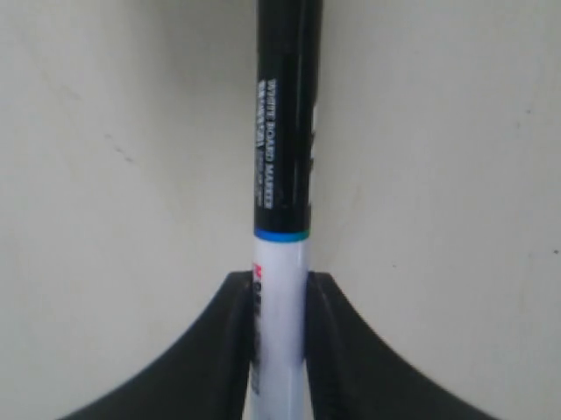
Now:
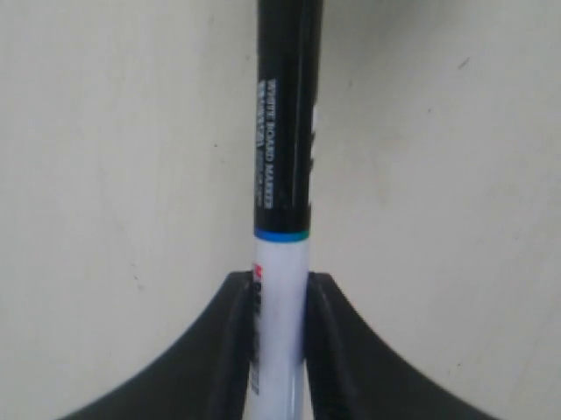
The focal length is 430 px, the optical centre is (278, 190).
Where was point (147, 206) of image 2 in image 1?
[92, 55]
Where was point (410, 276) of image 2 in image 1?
[430, 15]
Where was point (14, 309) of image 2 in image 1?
[22, 231]
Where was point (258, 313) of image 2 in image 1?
moved
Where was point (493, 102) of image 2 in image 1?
out of view
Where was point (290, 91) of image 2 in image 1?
moved
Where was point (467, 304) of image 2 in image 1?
[516, 25]
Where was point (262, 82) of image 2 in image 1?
moved
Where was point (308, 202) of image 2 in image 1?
moved
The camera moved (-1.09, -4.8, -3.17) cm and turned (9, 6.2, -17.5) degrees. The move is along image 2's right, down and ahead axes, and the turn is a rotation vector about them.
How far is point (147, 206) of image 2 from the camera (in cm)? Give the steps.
Same point in image 1: (92, 55)
Lens distortion: small
Corrected for the turn = (92, 55) rotated by (-9, -6.2, 17.5) degrees = (85, 65)
Parallax in y = 65 − 206 = -141 px
Pixels from centre = 65 − 190 = -125 px
Depth = (focal length × move down − pixels from centre × move ahead) / parallax = (430 × (-4.8) − (-125) × (-3.17)) / (-141) = (-2064 − 396.25) / (-141) = -2460.25 / (-141) = 17.4 cm
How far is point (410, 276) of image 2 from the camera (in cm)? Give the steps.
Same point in image 1: (430, 15)
Lens distortion: small
Corrected for the turn = (430, 15) rotated by (-9, -6.2, 17.5) degrees = (407, 135)
Parallax in y = 135 − 276 = -141 px
Pixels from centre = 135 − 190 = -55 px
Depth = (focal length × move down − pixels from centre × move ahead) / parallax = (430 × (-4.8) − (-55) × (-3.17)) / (-141) = (-2064 − 174.35) / (-141) = -2238.35 / (-141) = 15.9 cm
